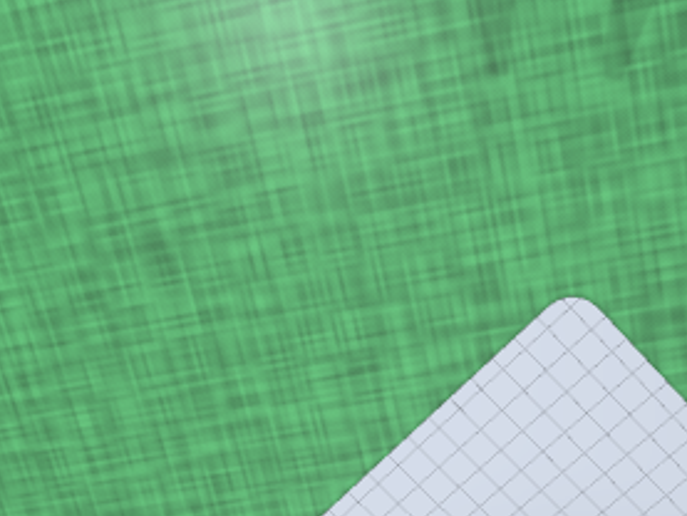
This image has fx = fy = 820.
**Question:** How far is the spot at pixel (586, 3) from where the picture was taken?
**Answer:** 27.5 centimeters

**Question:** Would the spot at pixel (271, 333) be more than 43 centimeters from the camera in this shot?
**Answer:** no

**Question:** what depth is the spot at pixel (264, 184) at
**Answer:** 30.7 centimeters

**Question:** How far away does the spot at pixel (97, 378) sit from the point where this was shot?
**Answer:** 33.0 centimeters

